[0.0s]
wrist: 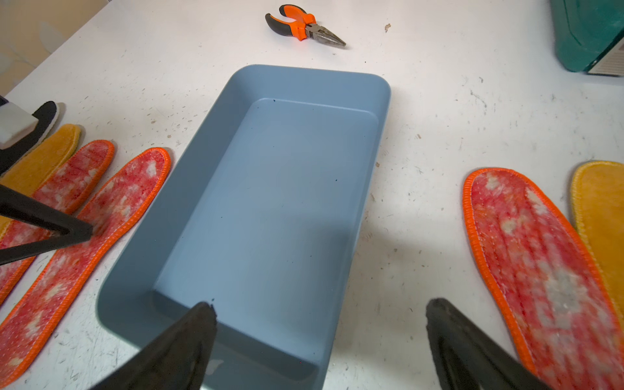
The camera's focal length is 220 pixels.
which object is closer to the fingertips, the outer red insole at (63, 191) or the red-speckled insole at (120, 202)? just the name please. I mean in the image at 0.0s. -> The red-speckled insole
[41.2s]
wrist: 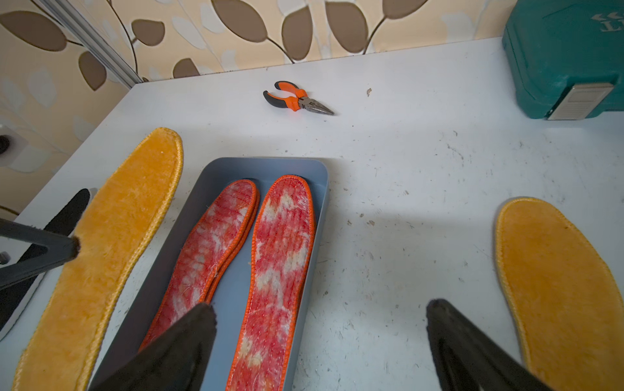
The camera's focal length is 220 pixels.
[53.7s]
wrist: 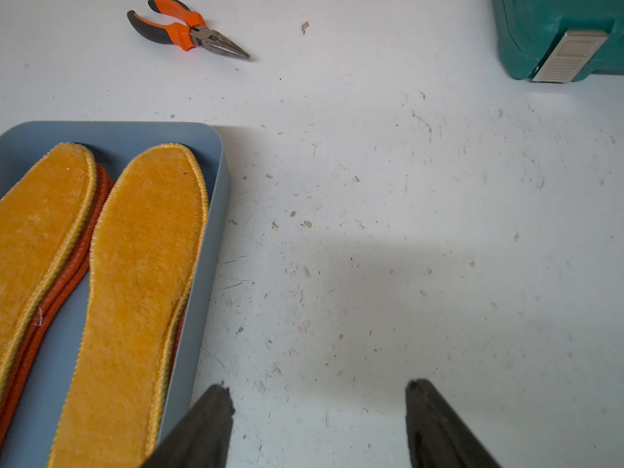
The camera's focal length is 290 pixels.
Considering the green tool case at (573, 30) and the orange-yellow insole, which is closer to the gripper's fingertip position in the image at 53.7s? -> The orange-yellow insole
